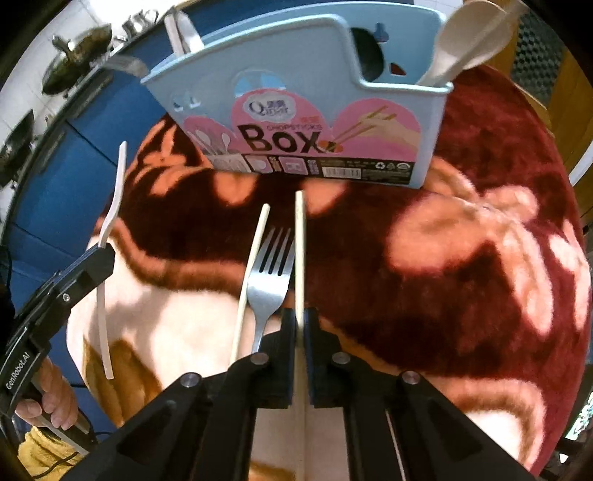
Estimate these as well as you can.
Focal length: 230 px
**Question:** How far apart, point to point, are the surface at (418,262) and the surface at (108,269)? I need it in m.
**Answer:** 0.182

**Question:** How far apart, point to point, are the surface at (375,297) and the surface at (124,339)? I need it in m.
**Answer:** 0.210

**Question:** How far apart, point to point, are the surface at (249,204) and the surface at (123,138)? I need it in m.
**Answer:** 0.622

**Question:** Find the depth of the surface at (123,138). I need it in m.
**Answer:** 0.440

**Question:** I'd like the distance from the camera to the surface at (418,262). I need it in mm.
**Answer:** 116

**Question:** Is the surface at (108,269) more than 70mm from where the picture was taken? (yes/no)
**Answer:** Yes

